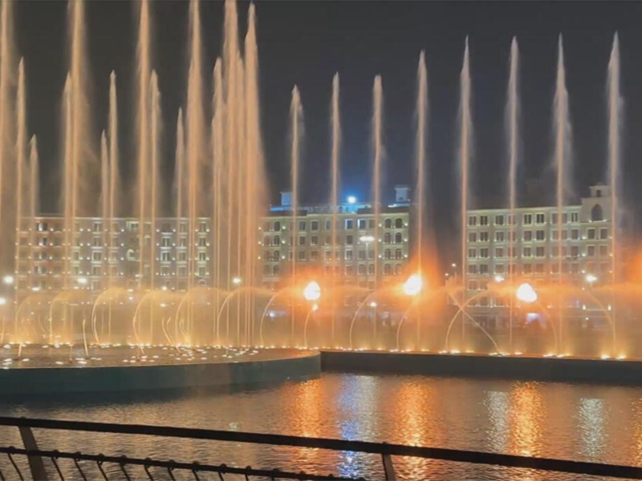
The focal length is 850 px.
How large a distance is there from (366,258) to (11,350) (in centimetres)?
5975

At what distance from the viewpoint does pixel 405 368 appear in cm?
1827

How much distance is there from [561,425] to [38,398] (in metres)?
7.90

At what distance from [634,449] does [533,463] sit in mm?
6692

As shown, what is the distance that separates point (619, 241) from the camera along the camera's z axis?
74.5m

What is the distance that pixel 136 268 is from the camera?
3147 inches

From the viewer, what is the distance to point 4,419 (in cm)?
457

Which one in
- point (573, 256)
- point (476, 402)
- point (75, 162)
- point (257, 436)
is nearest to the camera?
point (257, 436)

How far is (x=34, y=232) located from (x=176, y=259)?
12.7 m

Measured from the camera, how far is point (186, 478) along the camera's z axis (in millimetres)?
7605

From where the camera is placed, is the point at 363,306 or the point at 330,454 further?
the point at 363,306

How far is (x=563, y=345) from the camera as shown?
78.4ft

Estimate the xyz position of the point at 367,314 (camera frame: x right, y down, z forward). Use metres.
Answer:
(2.77, 4.46, 51.00)

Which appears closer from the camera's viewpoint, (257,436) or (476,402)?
(257,436)

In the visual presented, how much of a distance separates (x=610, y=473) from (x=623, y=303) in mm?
48871

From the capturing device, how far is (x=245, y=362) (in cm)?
1532

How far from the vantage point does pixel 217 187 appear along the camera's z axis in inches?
1151

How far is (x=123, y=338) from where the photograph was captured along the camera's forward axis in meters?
28.2

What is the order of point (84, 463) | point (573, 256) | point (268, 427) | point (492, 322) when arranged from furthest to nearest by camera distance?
point (573, 256)
point (492, 322)
point (268, 427)
point (84, 463)

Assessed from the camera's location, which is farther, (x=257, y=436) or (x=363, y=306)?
(x=363, y=306)

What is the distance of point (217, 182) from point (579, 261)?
169 ft

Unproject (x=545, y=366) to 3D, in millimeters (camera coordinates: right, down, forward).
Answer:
(4571, 2576, 17312)

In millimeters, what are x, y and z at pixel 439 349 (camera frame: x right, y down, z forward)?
(3237, 2996, 23234)
